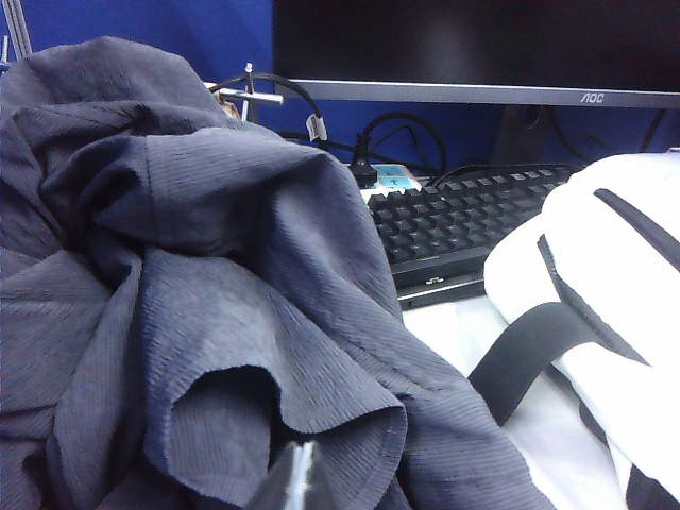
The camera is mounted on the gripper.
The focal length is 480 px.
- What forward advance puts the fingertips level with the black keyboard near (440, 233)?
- 30.7cm
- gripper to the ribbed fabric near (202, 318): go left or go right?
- left
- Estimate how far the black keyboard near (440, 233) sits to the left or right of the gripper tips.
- right: 8.5cm
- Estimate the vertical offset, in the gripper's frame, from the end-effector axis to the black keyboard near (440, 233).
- down: 10.3cm
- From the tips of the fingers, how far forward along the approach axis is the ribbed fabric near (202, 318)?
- 7.9cm
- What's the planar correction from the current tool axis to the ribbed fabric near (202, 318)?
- left: 4.5cm, down: 2.6cm
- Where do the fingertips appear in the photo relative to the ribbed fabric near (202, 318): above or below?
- below
